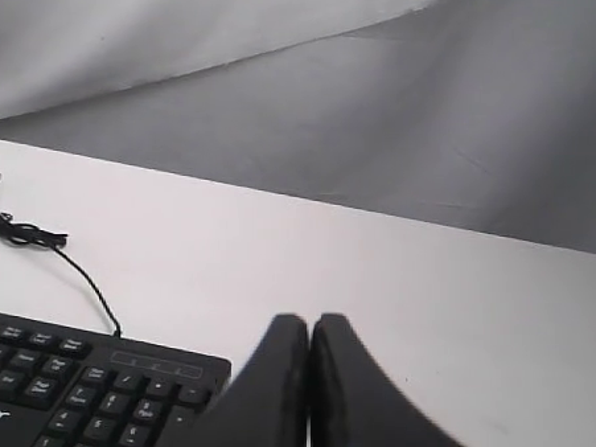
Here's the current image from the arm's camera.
In the photo, the keyboard at (11, 417) is found to the left of the gripper.
The depth of the keyboard at (11, 417) is 34.7 cm.
